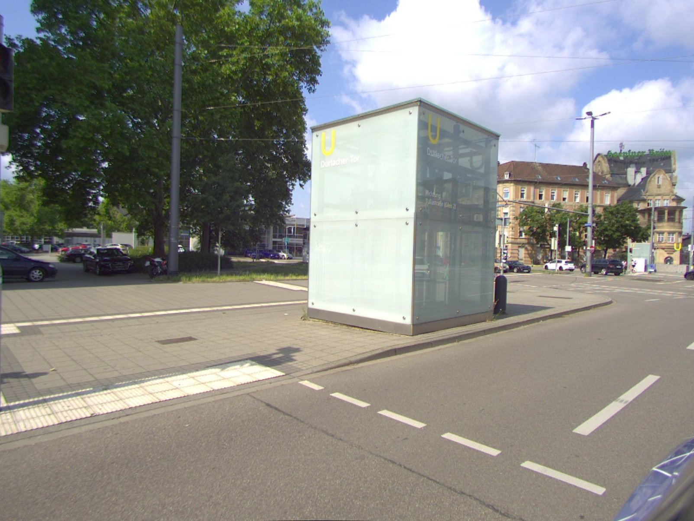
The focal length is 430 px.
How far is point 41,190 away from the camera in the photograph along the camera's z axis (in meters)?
21.7

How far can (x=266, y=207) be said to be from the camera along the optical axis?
33675 millimetres

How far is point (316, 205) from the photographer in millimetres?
9195

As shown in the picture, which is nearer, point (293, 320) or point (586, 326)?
point (293, 320)

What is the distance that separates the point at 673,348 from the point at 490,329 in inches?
118

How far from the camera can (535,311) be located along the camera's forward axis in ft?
40.4

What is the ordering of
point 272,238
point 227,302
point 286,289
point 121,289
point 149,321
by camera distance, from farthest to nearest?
point 272,238 > point 286,289 > point 121,289 > point 227,302 > point 149,321

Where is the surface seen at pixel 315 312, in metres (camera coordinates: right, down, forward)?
(-0.68, 1.07, 9.24)

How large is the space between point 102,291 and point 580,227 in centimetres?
8249

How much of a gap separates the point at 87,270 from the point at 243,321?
61.3ft

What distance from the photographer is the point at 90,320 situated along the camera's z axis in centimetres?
869

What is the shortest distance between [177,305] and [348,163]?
5879mm

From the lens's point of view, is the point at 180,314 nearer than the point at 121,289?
Yes

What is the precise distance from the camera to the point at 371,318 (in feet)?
27.0

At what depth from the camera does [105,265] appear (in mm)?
22768

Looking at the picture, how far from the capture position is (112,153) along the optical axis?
19.2m

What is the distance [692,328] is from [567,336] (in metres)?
4.11

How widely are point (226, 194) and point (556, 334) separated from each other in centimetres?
1572

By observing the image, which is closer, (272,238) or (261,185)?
(261,185)

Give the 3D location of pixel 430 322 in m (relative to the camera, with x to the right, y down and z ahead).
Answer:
(1.58, 1.14, 8.31)

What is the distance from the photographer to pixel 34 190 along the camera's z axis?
21.6 metres

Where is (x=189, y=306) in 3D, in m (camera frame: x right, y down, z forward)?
(-4.12, 1.16, 11.02)

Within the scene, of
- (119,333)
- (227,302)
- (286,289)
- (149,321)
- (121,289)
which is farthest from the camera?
(286,289)
